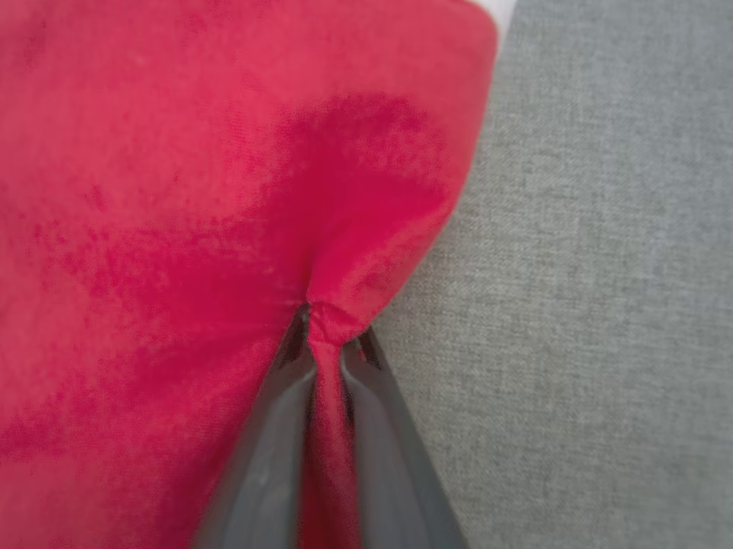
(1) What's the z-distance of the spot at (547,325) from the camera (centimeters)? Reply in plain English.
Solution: I'd estimate 10.1 cm.
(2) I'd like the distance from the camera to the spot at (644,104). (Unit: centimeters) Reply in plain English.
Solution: Roughly 10.9 cm.
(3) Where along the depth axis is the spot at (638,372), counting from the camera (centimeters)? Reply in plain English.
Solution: Around 9.9 cm.
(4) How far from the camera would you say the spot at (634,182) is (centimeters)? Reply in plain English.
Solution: Maybe 10.6 cm.
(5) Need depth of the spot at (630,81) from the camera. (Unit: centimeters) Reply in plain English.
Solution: It's about 11.1 cm away.
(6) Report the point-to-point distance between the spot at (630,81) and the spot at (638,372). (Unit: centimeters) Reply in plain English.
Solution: Close to 8.0 cm.
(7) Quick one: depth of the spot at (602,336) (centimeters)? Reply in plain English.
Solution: It's roughly 10.0 cm from the lens.
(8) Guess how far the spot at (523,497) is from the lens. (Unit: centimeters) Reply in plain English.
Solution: The depth is 9.7 cm.
